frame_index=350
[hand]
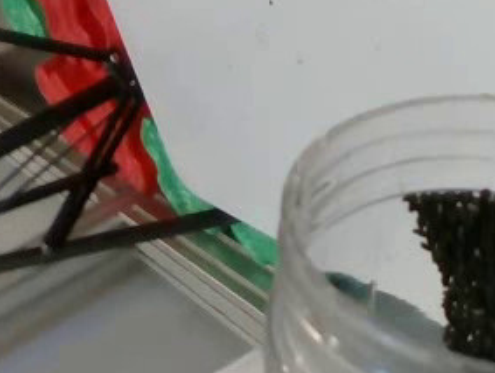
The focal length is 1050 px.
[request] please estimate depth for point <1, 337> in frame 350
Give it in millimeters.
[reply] 1097 millimeters
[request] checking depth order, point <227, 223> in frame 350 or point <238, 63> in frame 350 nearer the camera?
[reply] Point <238, 63> in frame 350
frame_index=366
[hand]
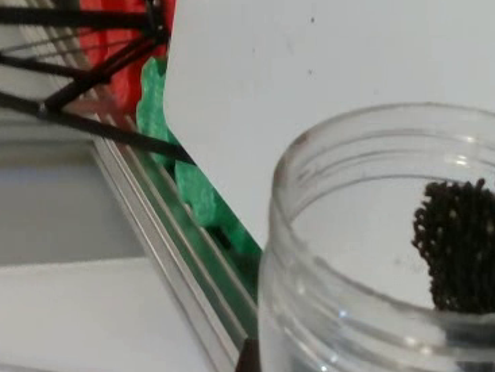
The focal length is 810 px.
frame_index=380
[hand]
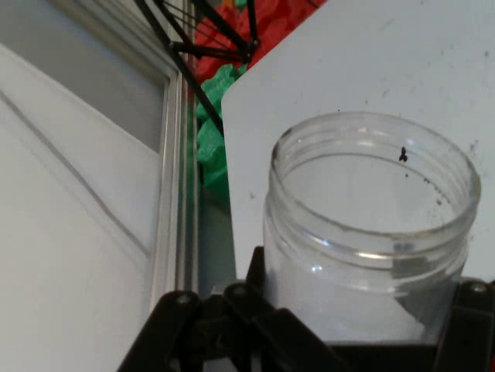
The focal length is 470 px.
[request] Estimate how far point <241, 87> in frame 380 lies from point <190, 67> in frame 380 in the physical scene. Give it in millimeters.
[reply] 358 millimeters
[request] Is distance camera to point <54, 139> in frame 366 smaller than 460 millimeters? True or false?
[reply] False
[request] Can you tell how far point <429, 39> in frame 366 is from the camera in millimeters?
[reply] 476 millimeters
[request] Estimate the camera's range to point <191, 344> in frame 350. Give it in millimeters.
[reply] 1012 millimeters
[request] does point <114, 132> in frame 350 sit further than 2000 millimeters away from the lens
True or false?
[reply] False
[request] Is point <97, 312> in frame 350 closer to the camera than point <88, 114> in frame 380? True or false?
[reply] False
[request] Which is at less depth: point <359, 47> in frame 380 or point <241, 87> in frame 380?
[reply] Point <359, 47> in frame 380
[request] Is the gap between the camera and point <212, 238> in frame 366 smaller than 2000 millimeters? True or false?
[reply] True
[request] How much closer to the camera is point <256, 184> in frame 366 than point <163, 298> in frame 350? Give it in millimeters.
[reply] 430 millimeters
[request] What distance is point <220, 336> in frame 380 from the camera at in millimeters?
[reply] 130 millimeters
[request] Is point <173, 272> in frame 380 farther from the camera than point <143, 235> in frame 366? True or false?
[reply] False
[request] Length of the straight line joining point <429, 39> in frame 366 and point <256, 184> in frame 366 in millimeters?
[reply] 231 millimeters
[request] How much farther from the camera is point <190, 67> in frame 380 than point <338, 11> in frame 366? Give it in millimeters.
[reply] 565 millimeters
